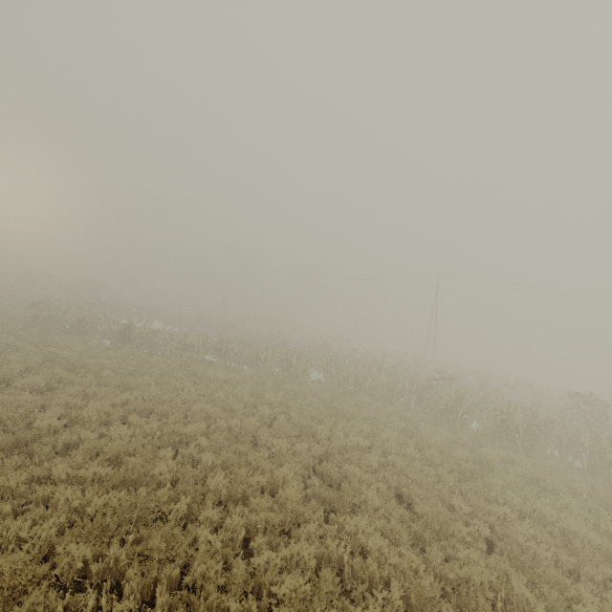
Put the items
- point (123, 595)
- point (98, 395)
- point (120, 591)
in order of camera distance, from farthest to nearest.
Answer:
point (98, 395)
point (120, 591)
point (123, 595)

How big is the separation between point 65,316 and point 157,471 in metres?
19.0

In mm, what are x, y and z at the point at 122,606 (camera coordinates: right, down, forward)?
(-2307, 3789, 3855)

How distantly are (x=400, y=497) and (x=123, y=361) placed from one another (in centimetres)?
1349

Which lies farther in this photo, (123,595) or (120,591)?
(120,591)

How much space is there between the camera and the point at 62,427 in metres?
8.20

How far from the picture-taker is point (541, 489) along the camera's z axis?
951cm

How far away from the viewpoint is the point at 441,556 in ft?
19.4

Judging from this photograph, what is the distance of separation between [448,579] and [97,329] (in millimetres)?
22812

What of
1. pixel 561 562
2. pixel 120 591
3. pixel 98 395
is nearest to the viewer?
pixel 120 591

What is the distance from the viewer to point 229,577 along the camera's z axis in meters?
4.47

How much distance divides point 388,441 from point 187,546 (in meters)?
7.78

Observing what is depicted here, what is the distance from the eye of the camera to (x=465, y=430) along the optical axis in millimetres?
13031

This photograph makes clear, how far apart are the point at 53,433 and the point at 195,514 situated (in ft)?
15.7

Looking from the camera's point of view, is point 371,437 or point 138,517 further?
point 371,437

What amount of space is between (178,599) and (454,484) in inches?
307

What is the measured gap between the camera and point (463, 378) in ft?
110

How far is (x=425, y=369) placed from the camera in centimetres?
3388

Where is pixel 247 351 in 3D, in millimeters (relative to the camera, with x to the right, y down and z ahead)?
(-3778, 2918, 19656)

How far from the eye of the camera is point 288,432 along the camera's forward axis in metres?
9.88

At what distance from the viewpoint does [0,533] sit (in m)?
4.66

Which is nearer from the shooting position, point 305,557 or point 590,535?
point 305,557
